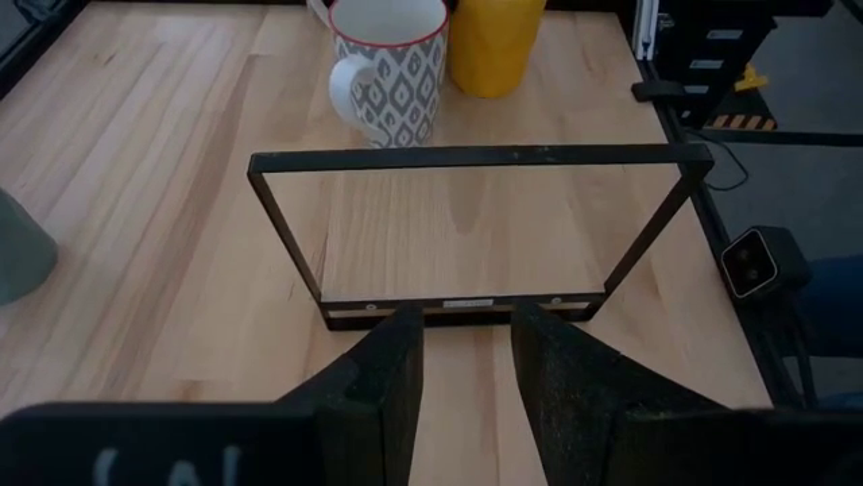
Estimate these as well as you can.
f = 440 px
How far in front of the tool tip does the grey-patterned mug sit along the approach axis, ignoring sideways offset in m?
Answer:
Approx. 0.227 m
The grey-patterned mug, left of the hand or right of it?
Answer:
Left
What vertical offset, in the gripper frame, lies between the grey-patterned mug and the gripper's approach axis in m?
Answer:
0.064 m up
